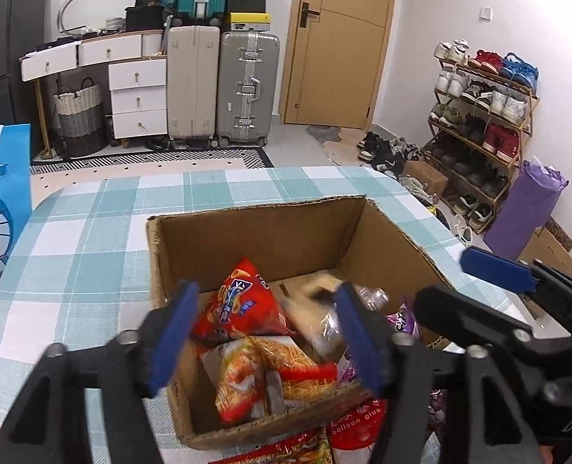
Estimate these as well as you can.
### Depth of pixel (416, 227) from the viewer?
48.0 centimetres

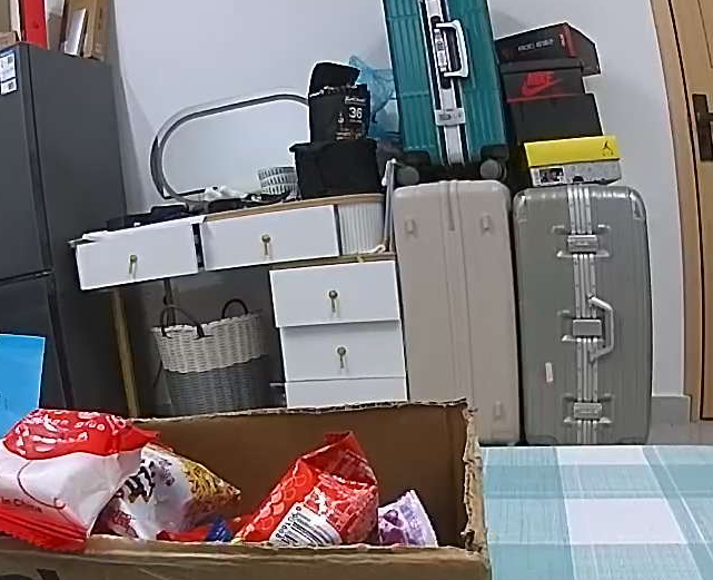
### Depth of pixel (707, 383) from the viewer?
223.9 centimetres

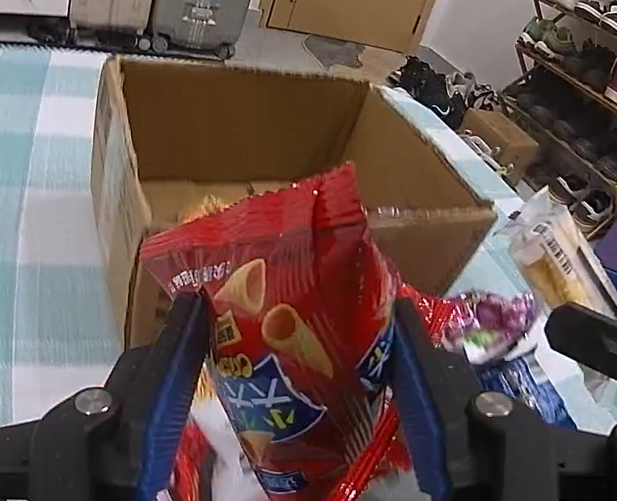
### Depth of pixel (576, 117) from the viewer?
188.2 centimetres

